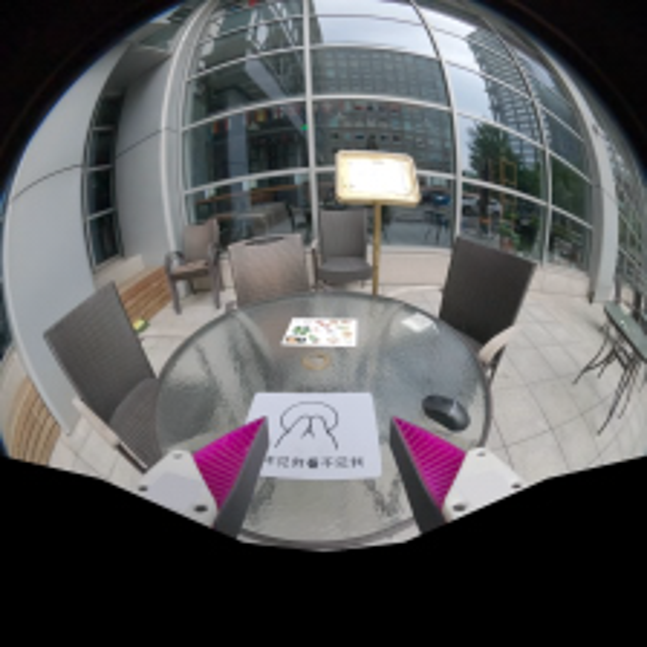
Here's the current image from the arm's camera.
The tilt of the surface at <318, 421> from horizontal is 0°.
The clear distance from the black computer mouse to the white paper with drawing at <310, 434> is 10.0 cm.
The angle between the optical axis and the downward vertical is 60°.
